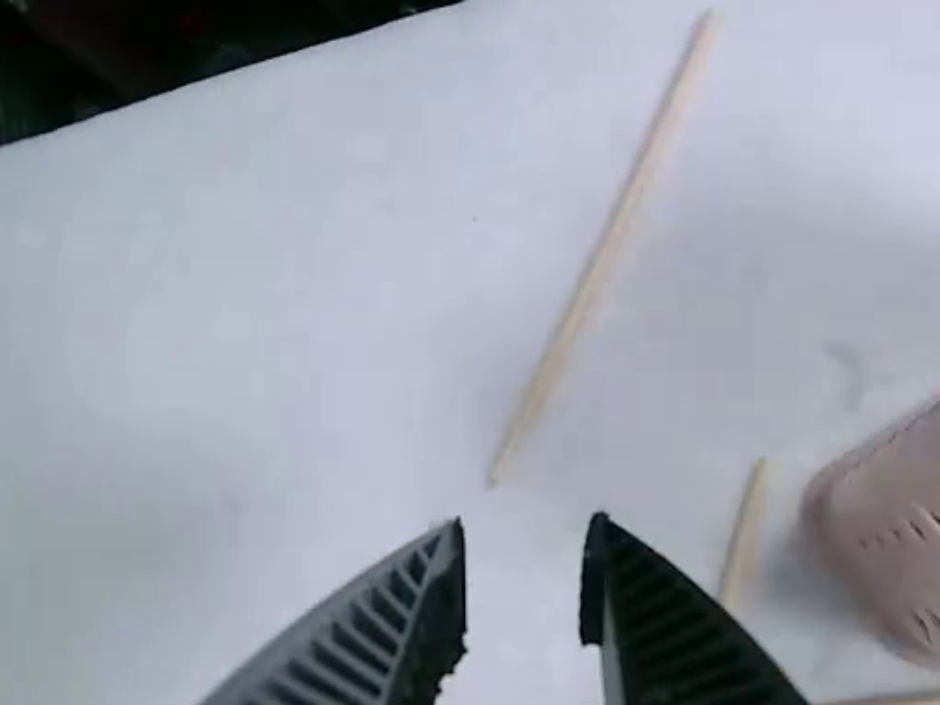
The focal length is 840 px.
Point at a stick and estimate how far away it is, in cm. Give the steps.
Location: (685, 86)
Opposite edges: (496, 483), (715, 18)
Size in pixels = √((715 - 496)² + (483 - 18)²) = 514 px
Real size ≈ 19.2 cm
Distance = focal length × real size / size in pixels = 840 × 19.2 / 514 = 31.4 cm
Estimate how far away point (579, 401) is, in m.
0.289
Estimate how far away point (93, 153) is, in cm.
33.5
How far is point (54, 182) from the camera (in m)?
0.334
